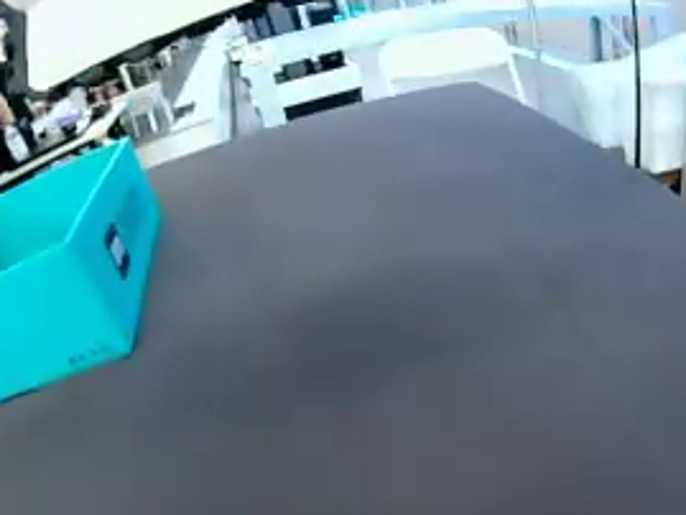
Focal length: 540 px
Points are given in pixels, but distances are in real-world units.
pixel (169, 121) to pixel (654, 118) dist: 219 cm
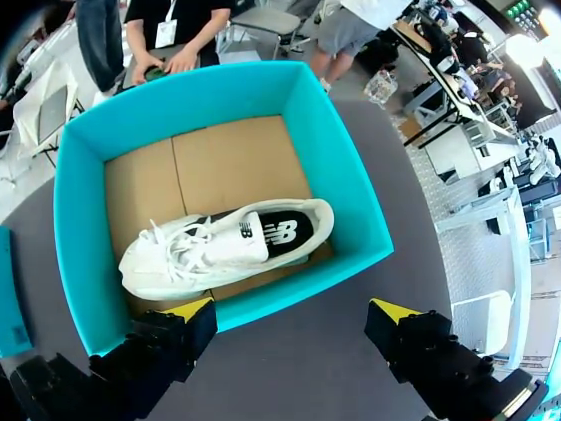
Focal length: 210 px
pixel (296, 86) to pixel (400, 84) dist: 257 cm
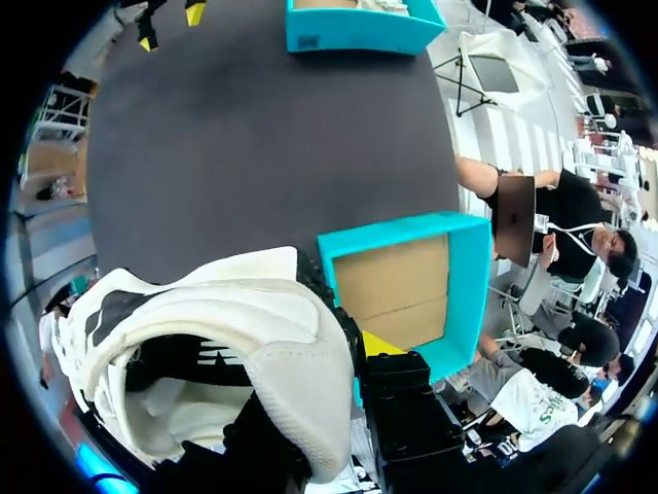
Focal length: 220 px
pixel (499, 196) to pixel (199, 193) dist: 94 cm
